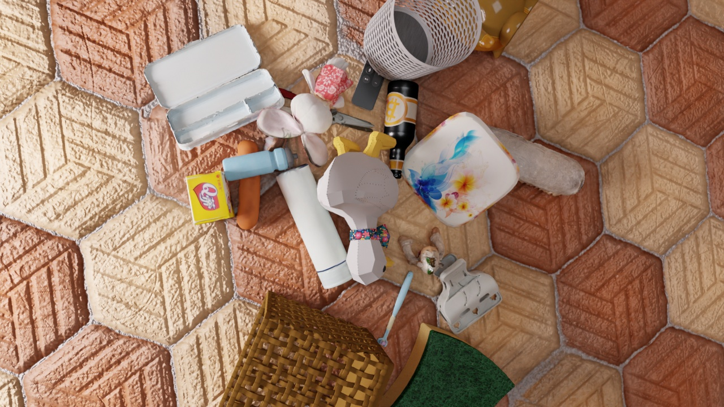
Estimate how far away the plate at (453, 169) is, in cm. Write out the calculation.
Edge pixels: (422, 201), (499, 140)
Actual size across the line of sight ≈ 18.7 cm
Size in pixels = √((499 - 422)² + (201 - 140)²) = 98 px
Focal length ≈ 520 px
Distance from the camera = focal length × actual size / size in pixels = 520 × 18.7 / 98 = 99.2 cm
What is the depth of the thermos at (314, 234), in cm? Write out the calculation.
Edge pixels: (291, 168), (341, 284)
Actual size across the line of sight ≈ 23.4 cm
Size in pixels = √((341 - 291)² + (284 - 168)²) = 126 px
Distance from the camera = focal length × actual size / size in pixels = 520 × 23.4 / 126 = 96.6 cm
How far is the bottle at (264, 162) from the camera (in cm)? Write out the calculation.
Edge pixels: (223, 170), (297, 156)
Actual size across the line of sight ≈ 13.3 cm
Size in pixels = √((297 - 223)² + (170 - 156)²) = 75 px
Distance from the camera = focal length × actual size / size in pixels = 520 × 13.3 / 75 = 92.2 cm
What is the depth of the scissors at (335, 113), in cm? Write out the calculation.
Edge pixels: (281, 94), (373, 130)
Actual size across the line of sight ≈ 18.6 cm
Size in pixels = √((373 - 281)² + (130 - 94)²) = 99 px
Distance from the camera = focal length × actual size / size in pixels = 520 × 18.6 / 99 = 97.7 cm
